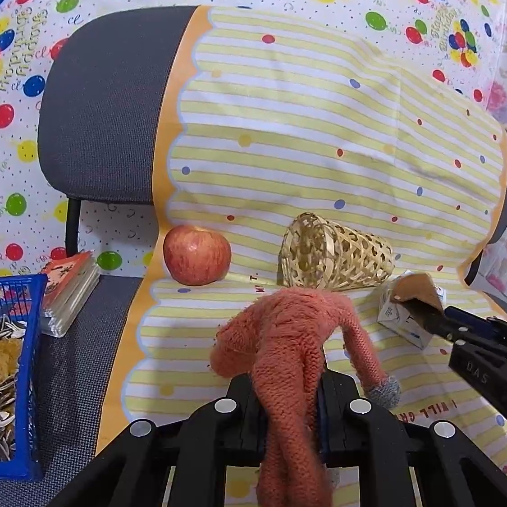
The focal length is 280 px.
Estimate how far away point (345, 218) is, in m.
0.35
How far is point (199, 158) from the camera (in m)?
0.27
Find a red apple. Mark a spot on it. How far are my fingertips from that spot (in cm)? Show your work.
Where the fingertips would meet: at (290, 356), depth ≈ 13.1 cm
Red apple: at (197, 256), depth ≈ 28.1 cm
Ahead = object depth − fingertip depth = 28.1 − 13.1 = 15.0 cm
Right of the fingertips ≈ -9.9 cm
Down from the fingertips ≈ -6.4 cm
Distance = √(ahead² + right² + down²) = √(15.0² + (-9.9)² + (-6.4)²) = 19.1 cm
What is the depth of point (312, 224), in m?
0.30
